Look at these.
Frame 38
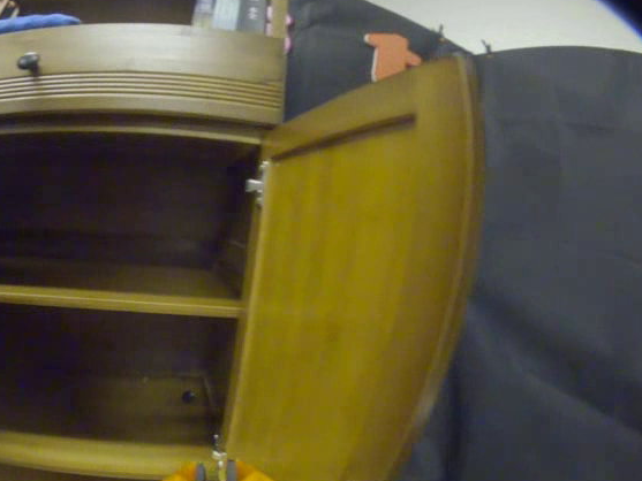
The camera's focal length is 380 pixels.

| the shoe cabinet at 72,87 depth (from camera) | 28.2 centimetres |
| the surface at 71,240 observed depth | 50.7 centimetres |
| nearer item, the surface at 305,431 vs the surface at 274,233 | The surface at 305,431 |
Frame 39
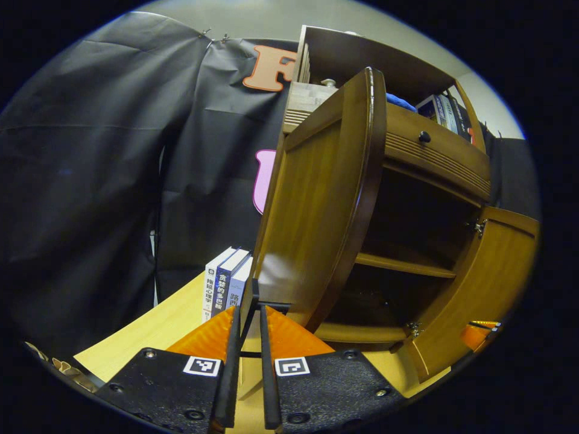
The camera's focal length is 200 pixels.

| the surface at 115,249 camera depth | 40.1 centimetres |
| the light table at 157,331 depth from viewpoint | 34.2 centimetres |
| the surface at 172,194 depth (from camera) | 55.9 centimetres |
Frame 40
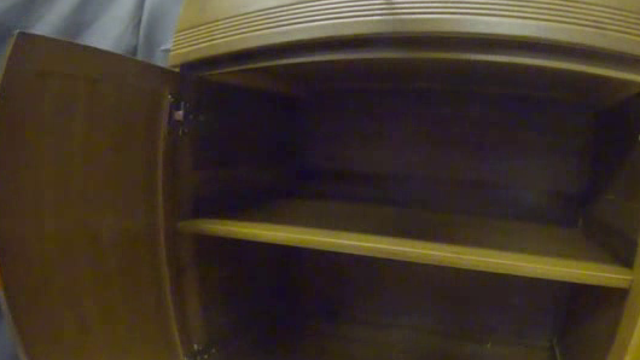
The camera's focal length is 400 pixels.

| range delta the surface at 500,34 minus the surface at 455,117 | -27.1 centimetres |
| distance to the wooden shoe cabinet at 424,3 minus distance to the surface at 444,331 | -33.2 centimetres |
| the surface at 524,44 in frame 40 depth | 27.8 centimetres |
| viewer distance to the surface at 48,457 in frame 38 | 31.3 centimetres |
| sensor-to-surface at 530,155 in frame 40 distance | 50.7 centimetres |
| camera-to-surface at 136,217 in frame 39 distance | 46.2 centimetres |
